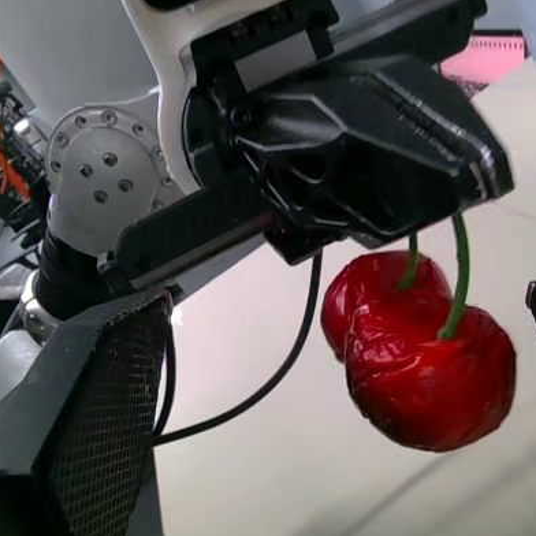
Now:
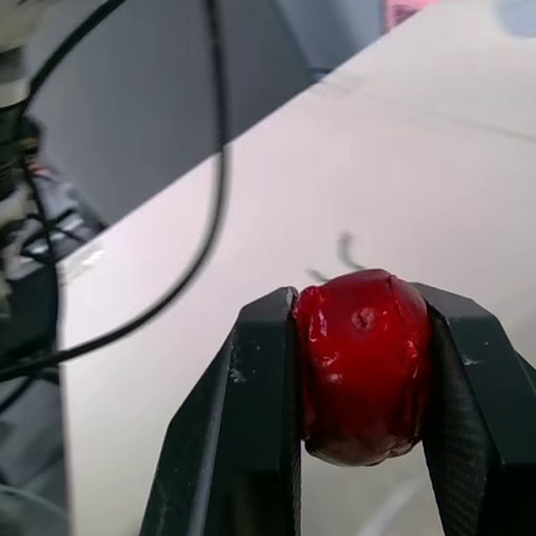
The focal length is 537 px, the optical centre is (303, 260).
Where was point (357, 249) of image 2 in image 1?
hidden
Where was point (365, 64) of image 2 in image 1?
hidden
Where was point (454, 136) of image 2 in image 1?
[513, 227]
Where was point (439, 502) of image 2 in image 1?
on the gripper
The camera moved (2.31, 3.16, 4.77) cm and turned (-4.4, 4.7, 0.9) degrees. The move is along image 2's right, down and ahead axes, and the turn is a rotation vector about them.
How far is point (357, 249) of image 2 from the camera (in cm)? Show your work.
Same point in image 1: hidden, so can't triangulate
Depth ~ 36.7 cm
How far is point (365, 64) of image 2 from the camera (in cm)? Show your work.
Same point in image 1: hidden, so can't triangulate
Depth ~ 62.4 cm
